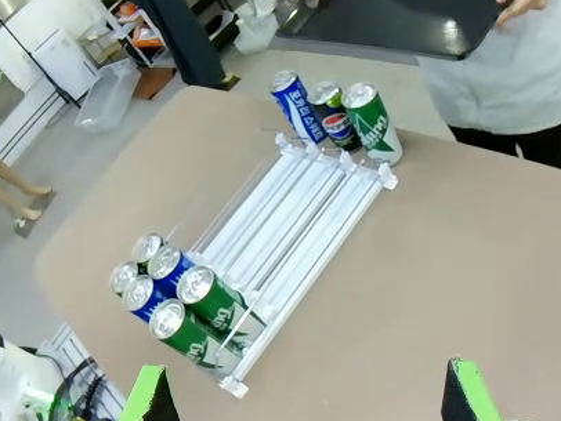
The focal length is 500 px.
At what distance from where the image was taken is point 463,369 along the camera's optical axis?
0.376ft

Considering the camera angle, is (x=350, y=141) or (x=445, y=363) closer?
(x=445, y=363)

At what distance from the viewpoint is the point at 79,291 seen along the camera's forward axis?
0.94 m

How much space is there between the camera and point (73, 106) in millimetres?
4148

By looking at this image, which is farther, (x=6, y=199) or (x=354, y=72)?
(x=6, y=199)

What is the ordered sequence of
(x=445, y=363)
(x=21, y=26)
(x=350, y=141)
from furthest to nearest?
(x=21, y=26), (x=350, y=141), (x=445, y=363)

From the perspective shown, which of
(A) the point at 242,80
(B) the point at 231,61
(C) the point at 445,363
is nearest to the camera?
(C) the point at 445,363

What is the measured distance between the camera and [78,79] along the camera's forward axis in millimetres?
3890

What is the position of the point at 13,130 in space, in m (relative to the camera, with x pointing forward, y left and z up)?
(3.996, 2.376, 0.706)

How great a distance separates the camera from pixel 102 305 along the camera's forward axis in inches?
34.41

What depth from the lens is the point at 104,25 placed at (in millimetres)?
3861

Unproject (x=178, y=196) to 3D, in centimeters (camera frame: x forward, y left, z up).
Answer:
(95.7, 19.6, 2.7)

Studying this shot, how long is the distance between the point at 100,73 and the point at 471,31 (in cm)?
368.2

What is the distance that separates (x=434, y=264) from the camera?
2.005 ft

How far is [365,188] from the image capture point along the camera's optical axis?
731 millimetres

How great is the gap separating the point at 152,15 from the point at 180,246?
199.3 cm

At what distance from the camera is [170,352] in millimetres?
732

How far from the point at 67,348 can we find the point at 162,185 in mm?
454

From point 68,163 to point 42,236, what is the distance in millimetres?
660

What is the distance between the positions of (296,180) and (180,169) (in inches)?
12.06

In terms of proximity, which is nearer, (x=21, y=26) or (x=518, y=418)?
(x=518, y=418)

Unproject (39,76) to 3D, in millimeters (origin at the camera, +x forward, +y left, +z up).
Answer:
(4010, 2149, 1178)

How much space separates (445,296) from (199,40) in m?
2.38
